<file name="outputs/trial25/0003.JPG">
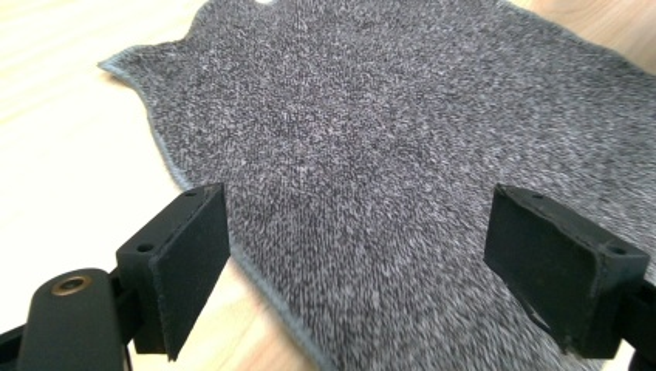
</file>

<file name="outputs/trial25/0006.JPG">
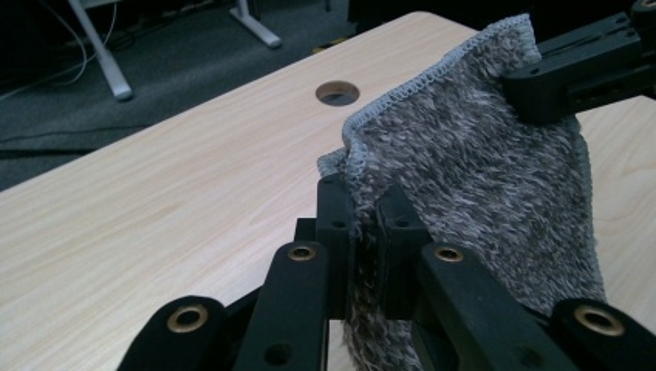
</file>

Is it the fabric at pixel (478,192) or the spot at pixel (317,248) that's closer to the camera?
the spot at pixel (317,248)
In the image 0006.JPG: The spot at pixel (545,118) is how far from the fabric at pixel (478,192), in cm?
about 4.4 cm
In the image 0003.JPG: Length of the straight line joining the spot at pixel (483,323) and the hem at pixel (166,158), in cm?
about 16.9 cm
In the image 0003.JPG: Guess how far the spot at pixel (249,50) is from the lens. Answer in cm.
about 21.5 cm
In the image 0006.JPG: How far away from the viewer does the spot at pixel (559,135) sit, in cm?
about 12.9 cm
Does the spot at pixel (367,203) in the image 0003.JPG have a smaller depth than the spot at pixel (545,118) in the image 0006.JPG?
nope
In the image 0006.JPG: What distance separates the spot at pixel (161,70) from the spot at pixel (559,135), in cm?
about 179.8 cm
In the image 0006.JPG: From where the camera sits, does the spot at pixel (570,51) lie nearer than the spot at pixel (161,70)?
yep
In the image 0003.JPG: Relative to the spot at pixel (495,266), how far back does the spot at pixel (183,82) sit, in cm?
about 10.6 cm
